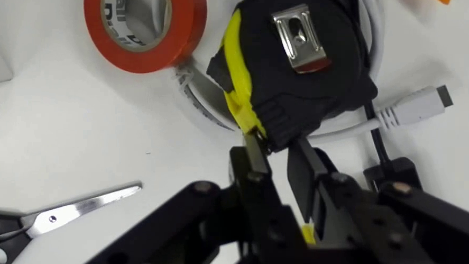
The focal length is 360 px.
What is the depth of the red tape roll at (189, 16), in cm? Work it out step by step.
Real size ~ 6.7 cm
Edges: (83, 6), (206, 6)
Size in pixels = 206 - 83 = 123 px
Distance from the camera = focal length * real size / size in pixels = 360 * 6.7 / 123 = 19.6 cm
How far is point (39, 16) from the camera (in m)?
0.22
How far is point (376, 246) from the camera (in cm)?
8.7
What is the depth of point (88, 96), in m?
0.23
